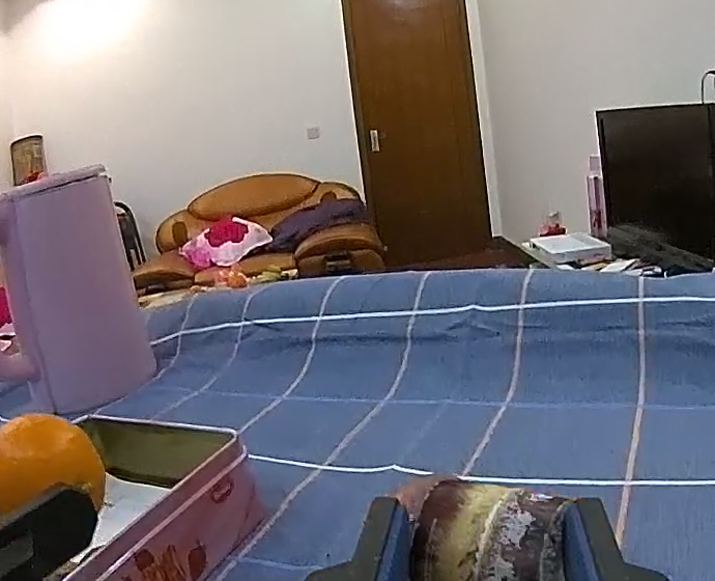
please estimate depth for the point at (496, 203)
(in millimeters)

about 4586 mm

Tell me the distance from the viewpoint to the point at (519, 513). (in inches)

about 4.4 in

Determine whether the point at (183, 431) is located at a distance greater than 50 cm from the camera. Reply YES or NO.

NO

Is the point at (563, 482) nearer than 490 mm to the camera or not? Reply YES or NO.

YES

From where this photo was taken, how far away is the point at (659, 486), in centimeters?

about 27.8 cm

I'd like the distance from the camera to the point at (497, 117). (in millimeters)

about 4189 mm

